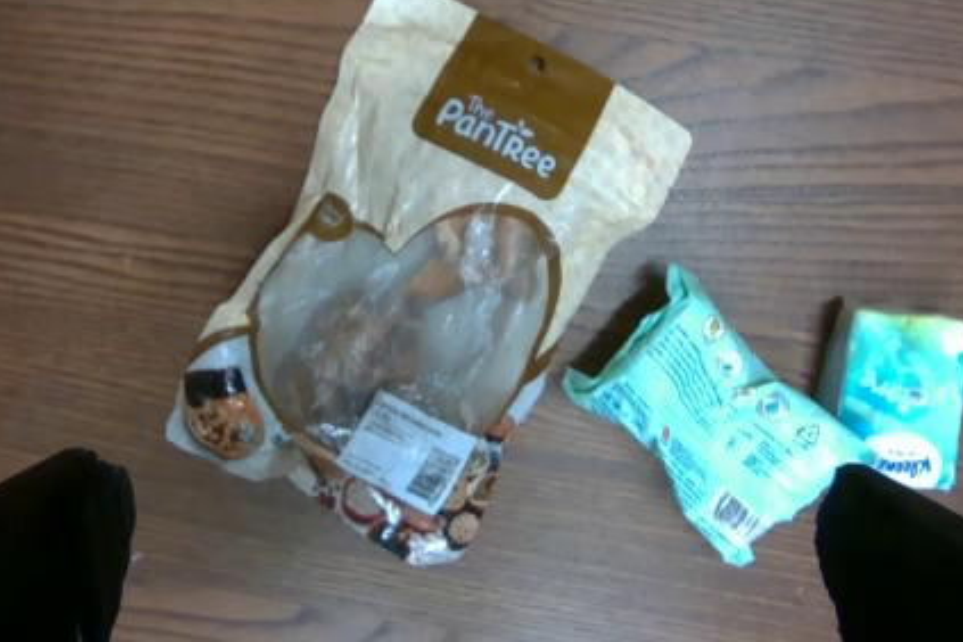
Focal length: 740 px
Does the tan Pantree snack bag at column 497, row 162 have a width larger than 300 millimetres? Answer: Nope
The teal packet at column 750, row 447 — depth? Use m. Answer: 0.310 metres
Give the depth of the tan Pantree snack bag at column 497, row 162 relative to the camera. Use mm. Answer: 305 millimetres
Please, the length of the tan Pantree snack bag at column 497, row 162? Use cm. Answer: 21.6 centimetres
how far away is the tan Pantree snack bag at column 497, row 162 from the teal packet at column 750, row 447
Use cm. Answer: 16.0 centimetres
